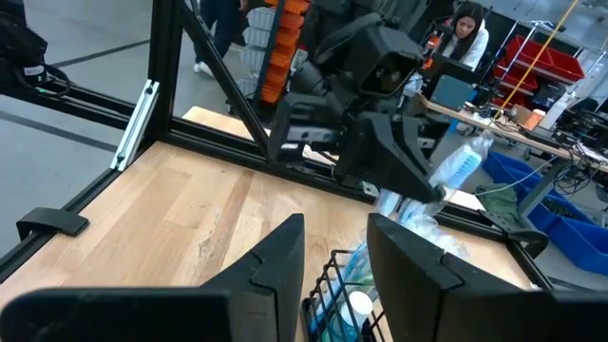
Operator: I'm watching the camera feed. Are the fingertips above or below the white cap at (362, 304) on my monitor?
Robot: above
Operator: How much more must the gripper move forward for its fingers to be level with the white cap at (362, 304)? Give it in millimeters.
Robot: 114
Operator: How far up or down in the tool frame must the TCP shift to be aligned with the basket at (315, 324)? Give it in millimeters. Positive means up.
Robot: -206
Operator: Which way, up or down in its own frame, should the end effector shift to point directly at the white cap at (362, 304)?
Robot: down
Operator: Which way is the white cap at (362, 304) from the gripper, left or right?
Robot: right
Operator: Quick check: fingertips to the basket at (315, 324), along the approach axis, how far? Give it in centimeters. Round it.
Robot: 15
